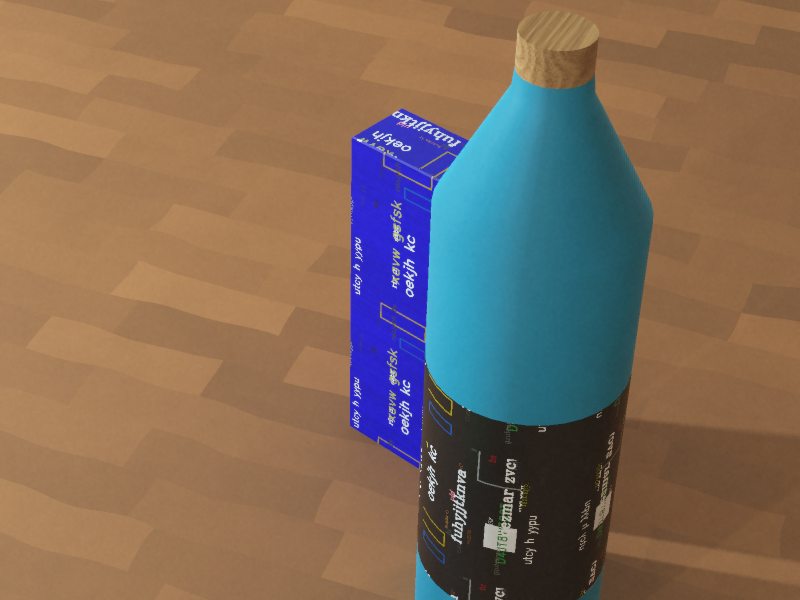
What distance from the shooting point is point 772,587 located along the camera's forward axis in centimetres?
81.2

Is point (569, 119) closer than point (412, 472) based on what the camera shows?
Yes

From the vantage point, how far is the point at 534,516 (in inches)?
27.66

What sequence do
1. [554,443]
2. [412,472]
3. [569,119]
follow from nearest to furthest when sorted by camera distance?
[569,119], [554,443], [412,472]

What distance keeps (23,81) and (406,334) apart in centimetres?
47.2

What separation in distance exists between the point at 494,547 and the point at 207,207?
41.1cm

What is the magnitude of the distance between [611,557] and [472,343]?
0.216 meters

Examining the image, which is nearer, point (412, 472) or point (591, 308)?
point (591, 308)

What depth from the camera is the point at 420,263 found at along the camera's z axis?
79.1 centimetres

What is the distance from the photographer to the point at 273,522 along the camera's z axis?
0.838 m

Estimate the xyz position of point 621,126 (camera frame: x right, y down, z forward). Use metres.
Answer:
(0.153, -0.120, 1.143)

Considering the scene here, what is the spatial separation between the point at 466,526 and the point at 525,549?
0.027 meters

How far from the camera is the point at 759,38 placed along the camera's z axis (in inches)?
49.02

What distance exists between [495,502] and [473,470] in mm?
18

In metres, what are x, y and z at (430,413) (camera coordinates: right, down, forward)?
(0.013, 0.048, 0.705)

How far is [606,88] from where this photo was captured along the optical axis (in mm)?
1182

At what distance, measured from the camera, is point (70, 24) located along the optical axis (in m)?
1.238

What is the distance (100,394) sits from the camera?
0.912 meters

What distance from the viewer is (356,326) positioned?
849 mm

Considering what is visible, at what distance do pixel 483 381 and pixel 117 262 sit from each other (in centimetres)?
40.4

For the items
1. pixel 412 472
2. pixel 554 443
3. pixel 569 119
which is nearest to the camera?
pixel 569 119

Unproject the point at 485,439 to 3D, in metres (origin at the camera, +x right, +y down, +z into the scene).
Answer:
(0.035, 0.057, 0.681)

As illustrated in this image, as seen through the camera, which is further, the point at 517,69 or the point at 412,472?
the point at 412,472
